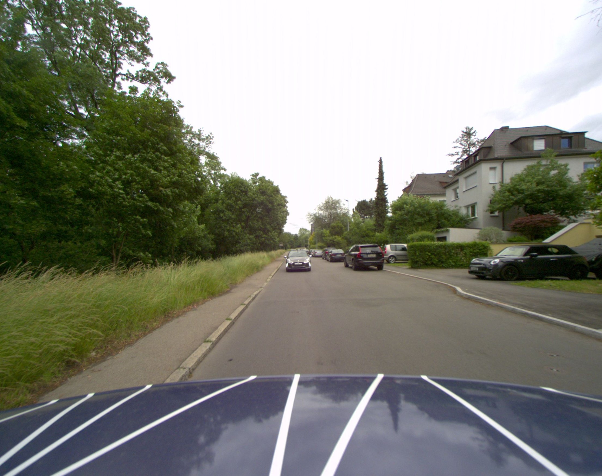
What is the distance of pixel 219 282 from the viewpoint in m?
8.25

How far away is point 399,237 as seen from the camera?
77.1ft

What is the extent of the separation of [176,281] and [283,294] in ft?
12.0

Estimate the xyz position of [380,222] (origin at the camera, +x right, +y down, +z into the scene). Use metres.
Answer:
(13.67, -2.62, 43.09)

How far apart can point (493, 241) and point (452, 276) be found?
8.21m

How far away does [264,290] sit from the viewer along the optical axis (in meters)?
10.1

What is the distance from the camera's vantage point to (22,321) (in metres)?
2.82

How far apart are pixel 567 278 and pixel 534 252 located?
172 centimetres

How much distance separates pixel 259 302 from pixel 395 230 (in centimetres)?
1959

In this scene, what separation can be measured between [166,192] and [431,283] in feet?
42.1

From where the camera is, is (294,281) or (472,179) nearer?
(294,281)

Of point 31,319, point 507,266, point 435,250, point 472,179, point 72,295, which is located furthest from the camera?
point 472,179

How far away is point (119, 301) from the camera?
4502 mm

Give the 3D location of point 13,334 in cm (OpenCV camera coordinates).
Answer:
(-340, 114, 281)

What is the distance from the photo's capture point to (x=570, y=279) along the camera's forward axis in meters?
9.47

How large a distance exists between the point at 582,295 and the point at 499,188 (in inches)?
741

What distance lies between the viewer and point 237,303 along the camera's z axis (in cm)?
732

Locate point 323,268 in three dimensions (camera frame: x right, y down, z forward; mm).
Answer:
(1794, 2433, 19596)

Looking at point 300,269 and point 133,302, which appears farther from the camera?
point 300,269

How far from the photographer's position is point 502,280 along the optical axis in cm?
953

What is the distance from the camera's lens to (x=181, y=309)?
20.1 ft

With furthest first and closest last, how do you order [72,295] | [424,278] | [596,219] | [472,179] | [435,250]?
[472,179], [435,250], [424,278], [596,219], [72,295]

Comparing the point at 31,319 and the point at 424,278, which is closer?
the point at 31,319
